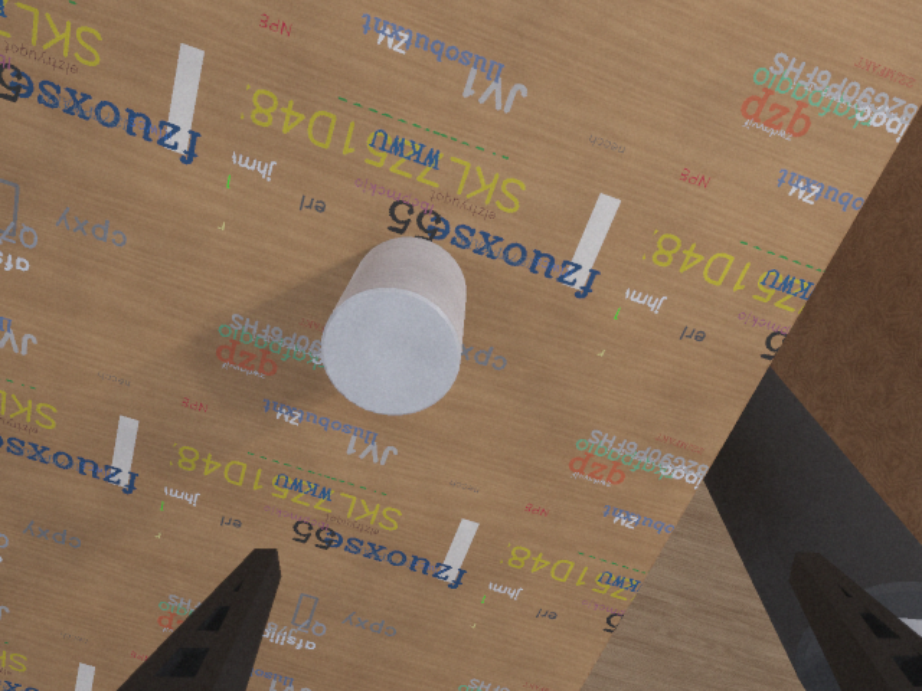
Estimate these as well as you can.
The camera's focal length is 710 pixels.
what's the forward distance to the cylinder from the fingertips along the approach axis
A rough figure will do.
Counting only the direction the gripper points, the cylinder is ahead of the jaw tips by 111mm.
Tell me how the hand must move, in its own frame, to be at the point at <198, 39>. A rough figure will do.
The move that takes the tool tip to the point at <198, 39>, in its own frame, is 117mm left, 90mm up and 179mm forward.
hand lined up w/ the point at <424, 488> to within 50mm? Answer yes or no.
No
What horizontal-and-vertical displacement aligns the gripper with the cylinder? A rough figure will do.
To point right at the cylinder, I need to shift 38mm left and 1mm up.
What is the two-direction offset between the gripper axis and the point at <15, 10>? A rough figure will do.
The horizontal and vertical correction to target the point at <15, 10> is 185mm left and 99mm up.
